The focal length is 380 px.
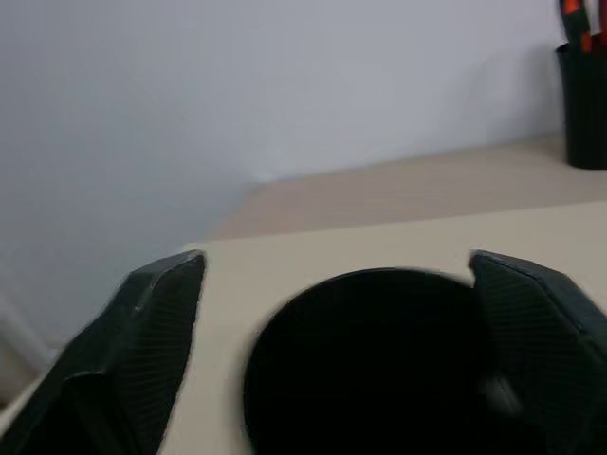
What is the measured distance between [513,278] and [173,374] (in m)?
0.073

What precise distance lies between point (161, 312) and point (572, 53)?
1.446 feet

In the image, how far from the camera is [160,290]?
0.072 metres

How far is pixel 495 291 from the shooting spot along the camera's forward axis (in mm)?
86

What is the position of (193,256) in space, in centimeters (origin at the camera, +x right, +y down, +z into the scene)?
(-2.8, 0.7, 9.6)

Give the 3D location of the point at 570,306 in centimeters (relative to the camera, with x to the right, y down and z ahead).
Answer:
(4.7, 1.3, 6.4)

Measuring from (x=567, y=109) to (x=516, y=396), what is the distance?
40.9cm

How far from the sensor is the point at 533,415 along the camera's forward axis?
70 mm

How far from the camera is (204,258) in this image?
4.05 inches

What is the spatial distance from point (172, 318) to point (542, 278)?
0.074 metres

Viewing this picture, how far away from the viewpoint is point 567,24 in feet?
1.167

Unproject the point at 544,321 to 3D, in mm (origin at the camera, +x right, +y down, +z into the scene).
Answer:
(44, 17, 68)

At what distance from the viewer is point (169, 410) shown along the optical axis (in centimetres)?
7.3

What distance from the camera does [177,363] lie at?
0.078 metres

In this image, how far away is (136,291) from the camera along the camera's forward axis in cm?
7.0

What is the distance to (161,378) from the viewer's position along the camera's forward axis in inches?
2.73
